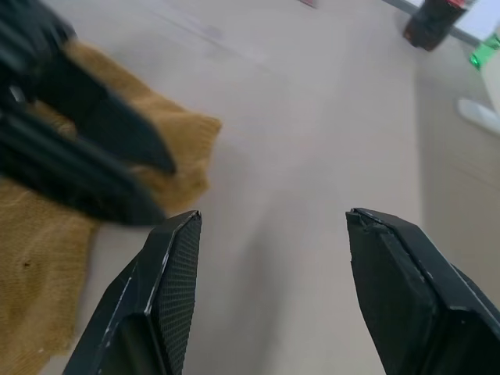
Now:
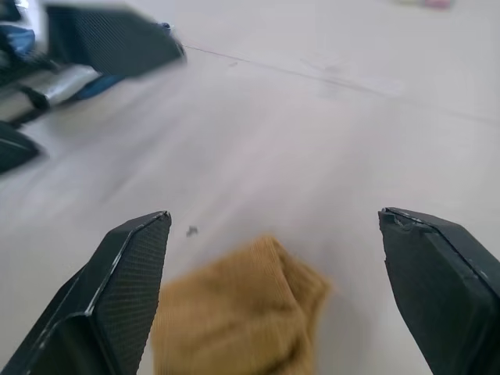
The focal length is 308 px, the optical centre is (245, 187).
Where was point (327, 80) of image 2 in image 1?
[192, 34]
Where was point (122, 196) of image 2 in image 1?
out of view
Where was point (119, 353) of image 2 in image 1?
on the gripper
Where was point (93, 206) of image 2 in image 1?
out of view
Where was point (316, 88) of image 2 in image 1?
[179, 39]
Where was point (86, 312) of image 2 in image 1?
on the gripper
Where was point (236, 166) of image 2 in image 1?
hidden
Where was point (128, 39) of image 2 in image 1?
out of view
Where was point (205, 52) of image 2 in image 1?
out of view
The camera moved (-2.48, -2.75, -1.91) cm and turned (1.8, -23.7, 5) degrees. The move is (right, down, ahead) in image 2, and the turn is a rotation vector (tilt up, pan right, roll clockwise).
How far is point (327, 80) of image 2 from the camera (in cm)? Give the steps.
In image 1: (192, 34)
Lens distortion: small
Corrected for the turn = (192, 34) rotated by (-1.8, 23.7, -5) degrees = (308, 45)
Disparity in y = 45 − 80 = -35 px
Pixels from centre = 45 − 187 = -142 px
Depth = (focal length × move down − pixels from centre × move ahead) / disparity = (308 × (-2.75) − (-142) × (-1.91)) / (-35) = (-847 − 271.22) / (-35) = -1118.22 / (-35) = 31.9 cm
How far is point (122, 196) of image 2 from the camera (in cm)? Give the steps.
In image 1: out of view, so can't triangulate
Estimated depth ≈ 23.6 cm
